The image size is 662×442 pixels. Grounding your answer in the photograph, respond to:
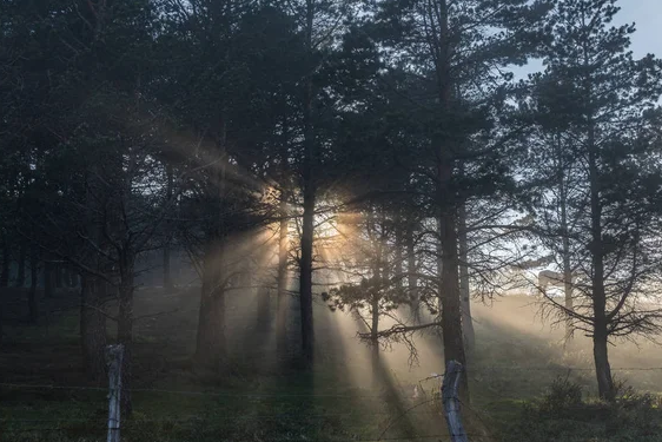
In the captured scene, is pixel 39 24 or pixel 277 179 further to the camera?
pixel 277 179

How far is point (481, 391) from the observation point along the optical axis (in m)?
23.6

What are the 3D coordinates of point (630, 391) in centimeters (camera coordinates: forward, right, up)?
(2152, 967, -551)

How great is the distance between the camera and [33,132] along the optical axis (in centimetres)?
1972

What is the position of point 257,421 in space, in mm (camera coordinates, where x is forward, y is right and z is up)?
(15417, -1707, -4641)

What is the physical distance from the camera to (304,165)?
26887 millimetres

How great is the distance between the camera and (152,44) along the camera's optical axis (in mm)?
19617

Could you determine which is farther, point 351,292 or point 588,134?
point 588,134

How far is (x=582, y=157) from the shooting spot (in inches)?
874

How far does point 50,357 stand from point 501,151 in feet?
58.4

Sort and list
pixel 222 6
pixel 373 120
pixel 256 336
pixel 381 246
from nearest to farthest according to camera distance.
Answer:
pixel 373 120 < pixel 381 246 < pixel 222 6 < pixel 256 336

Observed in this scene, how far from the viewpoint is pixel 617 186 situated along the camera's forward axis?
21.2 meters

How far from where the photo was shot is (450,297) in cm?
1808

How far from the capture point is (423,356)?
107ft

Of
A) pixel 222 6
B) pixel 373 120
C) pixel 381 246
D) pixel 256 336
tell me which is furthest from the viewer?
pixel 256 336

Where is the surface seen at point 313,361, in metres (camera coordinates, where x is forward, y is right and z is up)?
(27.63, -0.71, -5.82)

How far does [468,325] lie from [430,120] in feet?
56.9

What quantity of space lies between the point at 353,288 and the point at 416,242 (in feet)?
6.96

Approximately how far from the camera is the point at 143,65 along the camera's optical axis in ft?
63.5

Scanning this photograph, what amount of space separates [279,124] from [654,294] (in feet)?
50.0

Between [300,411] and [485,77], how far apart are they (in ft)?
35.3

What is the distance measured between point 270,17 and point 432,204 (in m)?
12.5

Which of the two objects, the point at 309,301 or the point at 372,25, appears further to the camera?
the point at 309,301
